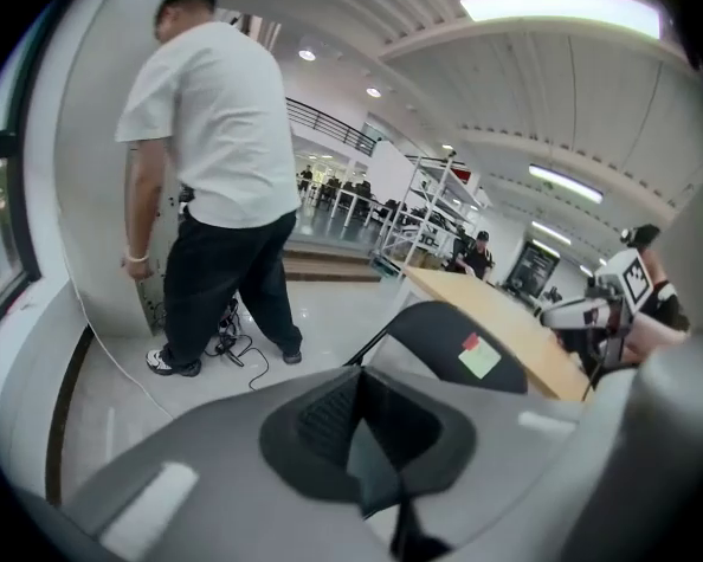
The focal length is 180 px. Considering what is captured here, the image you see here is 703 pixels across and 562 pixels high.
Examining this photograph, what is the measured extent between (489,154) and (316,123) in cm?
600.6

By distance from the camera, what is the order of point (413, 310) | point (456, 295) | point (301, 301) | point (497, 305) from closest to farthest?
point (413, 310), point (456, 295), point (497, 305), point (301, 301)

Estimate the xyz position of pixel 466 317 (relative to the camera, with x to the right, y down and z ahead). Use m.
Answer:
(0.322, 0.104, 0.440)

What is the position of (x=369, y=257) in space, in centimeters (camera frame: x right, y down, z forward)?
(27.4, -35.4, 262.5)

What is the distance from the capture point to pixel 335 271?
202.8 centimetres

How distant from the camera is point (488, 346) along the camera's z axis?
0.37 meters

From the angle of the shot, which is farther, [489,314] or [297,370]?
[297,370]

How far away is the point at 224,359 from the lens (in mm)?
823

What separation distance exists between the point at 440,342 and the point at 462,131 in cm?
366.2

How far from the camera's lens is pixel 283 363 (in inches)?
37.67

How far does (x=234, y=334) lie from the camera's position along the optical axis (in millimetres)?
981

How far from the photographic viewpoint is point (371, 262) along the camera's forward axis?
270.6 cm

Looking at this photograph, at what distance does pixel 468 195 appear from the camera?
105.18 inches

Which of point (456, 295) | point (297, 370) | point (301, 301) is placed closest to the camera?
point (456, 295)

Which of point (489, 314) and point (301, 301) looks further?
point (301, 301)

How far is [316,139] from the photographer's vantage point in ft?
18.28

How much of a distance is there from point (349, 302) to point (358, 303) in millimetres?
89

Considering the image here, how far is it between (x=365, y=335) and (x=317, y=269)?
0.90 m

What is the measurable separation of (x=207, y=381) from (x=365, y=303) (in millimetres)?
1456

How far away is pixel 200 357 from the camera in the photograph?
76.1cm

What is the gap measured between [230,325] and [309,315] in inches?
23.32

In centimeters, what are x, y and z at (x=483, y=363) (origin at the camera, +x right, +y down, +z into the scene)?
(32.4, 20.8, 35.6)

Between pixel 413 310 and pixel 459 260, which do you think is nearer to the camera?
pixel 413 310
